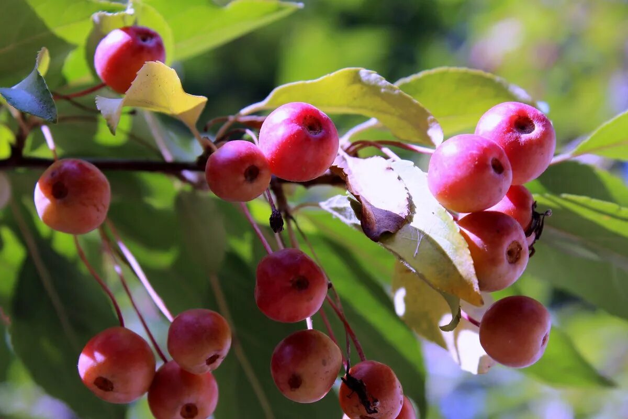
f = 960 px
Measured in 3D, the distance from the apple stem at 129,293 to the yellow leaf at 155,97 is 5.7 centimetres.
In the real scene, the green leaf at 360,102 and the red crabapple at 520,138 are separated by 4.5 centimetres, point to point.
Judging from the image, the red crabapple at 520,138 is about 1.9 centimetres long.
